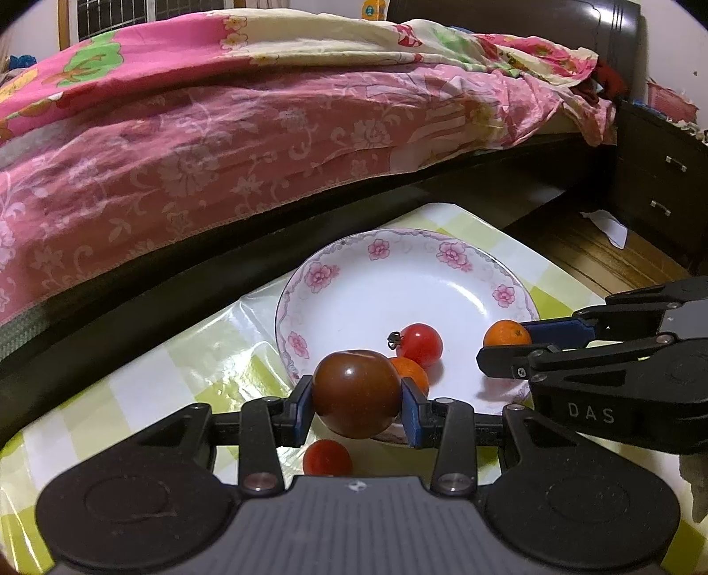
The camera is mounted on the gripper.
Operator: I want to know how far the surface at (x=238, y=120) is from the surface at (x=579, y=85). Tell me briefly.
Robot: Roughly 1110 millimeters.
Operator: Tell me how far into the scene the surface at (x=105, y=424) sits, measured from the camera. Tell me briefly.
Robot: 178 millimeters.
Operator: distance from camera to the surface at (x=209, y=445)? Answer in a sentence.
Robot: The depth is 82 millimeters.
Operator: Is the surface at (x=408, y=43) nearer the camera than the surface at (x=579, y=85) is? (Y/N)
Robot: Y
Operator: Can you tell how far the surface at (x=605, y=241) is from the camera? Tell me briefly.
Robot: About 880 millimeters from the camera.
